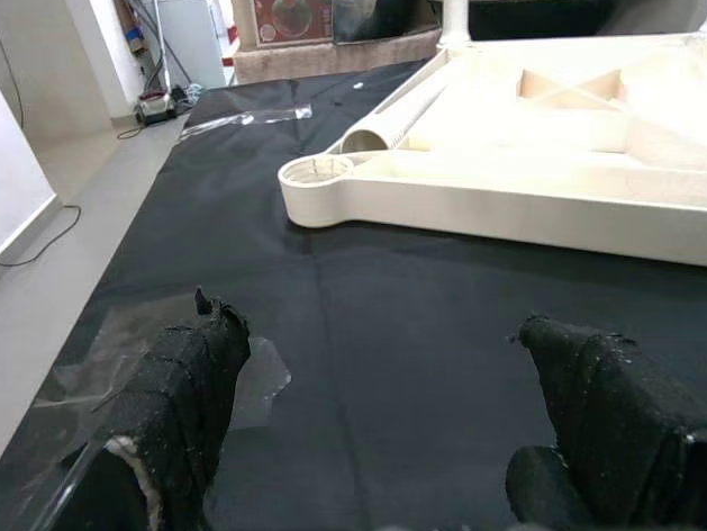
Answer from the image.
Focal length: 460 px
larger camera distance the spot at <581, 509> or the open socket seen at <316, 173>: The open socket seen at <316, 173>
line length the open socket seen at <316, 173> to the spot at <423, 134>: 10.4cm
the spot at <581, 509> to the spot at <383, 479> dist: 10.7cm
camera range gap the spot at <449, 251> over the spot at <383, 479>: 12.1cm
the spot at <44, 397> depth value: 23.2cm
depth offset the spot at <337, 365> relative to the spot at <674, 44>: -23.9cm
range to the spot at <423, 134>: 39.4cm
